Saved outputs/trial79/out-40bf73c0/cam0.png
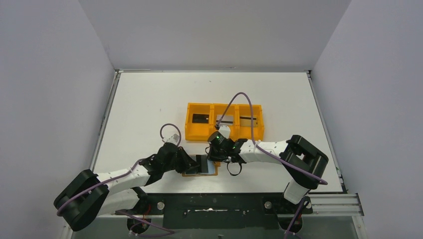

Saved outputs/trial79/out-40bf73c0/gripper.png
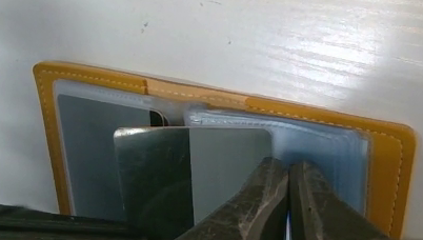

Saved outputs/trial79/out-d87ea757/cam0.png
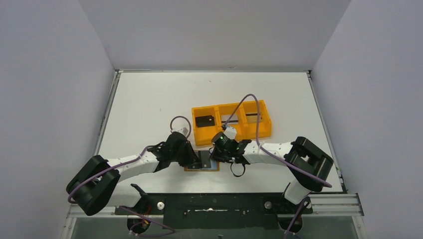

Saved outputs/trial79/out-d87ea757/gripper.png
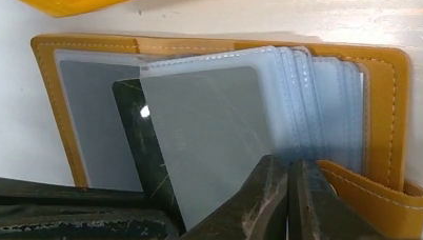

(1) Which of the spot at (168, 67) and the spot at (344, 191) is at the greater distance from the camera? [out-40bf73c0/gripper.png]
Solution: The spot at (168, 67)
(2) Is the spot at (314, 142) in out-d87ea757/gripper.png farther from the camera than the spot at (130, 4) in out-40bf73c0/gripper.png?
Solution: No
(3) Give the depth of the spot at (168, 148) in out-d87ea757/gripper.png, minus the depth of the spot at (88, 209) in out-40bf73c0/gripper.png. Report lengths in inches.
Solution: -1.7 in
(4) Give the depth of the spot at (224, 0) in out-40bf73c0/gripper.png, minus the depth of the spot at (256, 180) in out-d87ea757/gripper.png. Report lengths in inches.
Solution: 1.3 in
